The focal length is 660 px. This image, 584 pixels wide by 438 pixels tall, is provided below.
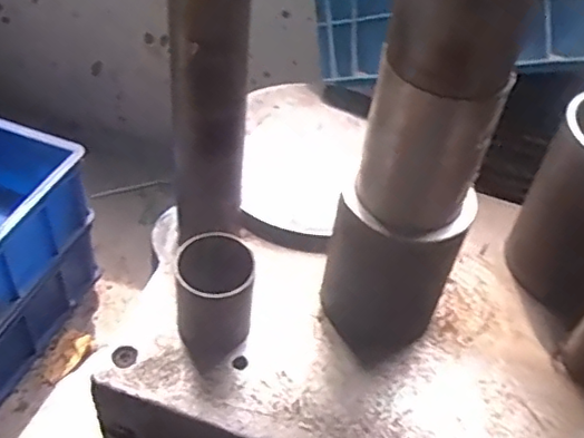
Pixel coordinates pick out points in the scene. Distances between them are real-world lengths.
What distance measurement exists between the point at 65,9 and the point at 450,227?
100.8cm

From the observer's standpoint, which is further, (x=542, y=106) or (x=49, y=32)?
(x=49, y=32)

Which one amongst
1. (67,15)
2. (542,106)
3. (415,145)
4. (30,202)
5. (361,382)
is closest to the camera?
(415,145)

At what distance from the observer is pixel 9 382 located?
3.304 feet

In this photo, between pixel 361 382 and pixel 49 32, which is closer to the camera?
pixel 361 382

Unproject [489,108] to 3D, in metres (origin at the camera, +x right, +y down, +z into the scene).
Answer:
(0.137, -0.076, 0.454)

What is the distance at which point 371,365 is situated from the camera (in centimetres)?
60.9

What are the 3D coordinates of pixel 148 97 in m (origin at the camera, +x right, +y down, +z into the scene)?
(-0.304, -0.260, 1.404)

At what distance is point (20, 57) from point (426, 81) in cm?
114.2

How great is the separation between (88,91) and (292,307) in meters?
0.850

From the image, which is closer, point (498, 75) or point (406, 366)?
point (498, 75)

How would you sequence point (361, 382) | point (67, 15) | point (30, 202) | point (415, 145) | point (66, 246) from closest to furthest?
point (415, 145) < point (361, 382) < point (30, 202) < point (66, 246) < point (67, 15)

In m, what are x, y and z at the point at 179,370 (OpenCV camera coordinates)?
(-0.098, 0.133, 0.586)

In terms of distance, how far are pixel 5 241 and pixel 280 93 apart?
41.9 centimetres

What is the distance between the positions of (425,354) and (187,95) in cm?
31.8

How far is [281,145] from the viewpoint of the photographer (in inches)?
31.28

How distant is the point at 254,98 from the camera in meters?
0.846

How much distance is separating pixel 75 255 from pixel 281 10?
0.531m

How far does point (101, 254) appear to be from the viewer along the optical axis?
1.205 metres

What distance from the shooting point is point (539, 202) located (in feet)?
2.117

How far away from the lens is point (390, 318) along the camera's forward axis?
591mm

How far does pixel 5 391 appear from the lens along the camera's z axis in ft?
3.284

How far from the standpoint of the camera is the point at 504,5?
15.57 inches
